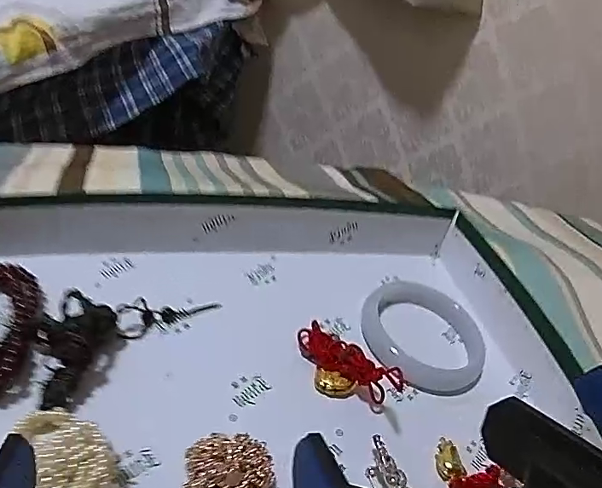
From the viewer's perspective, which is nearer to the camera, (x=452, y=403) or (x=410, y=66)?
(x=452, y=403)

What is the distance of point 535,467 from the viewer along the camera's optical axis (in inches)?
4.40

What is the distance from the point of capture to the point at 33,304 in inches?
7.80

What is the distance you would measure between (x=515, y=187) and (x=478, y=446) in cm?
68.6

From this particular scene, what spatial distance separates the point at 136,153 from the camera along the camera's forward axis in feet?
1.24

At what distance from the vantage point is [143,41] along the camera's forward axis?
0.71m

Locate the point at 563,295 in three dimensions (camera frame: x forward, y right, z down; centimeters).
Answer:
(34.1, 19.0, 2.9)

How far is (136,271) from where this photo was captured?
242 mm

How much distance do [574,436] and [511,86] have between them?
75.7 centimetres

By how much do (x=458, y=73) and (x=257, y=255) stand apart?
0.65 m

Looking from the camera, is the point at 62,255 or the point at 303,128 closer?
the point at 62,255

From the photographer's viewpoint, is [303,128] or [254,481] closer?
[254,481]

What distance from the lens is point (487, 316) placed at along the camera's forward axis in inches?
11.34

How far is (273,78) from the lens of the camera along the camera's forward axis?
95.6 cm

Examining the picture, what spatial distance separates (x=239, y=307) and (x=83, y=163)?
169mm

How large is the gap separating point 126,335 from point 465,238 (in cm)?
20.5

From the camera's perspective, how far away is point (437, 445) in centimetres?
21.0

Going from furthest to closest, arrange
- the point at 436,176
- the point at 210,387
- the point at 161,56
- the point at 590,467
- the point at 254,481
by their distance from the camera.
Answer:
the point at 436,176
the point at 161,56
the point at 210,387
the point at 254,481
the point at 590,467

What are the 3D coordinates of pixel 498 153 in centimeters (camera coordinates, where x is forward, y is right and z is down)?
(81.1, 32.7, -15.1)

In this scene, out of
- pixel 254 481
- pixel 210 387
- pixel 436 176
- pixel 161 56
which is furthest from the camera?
pixel 436 176

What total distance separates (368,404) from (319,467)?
120mm

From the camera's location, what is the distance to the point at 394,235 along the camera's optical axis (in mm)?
307

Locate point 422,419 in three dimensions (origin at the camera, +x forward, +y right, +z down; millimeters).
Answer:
(219, 56, 74)
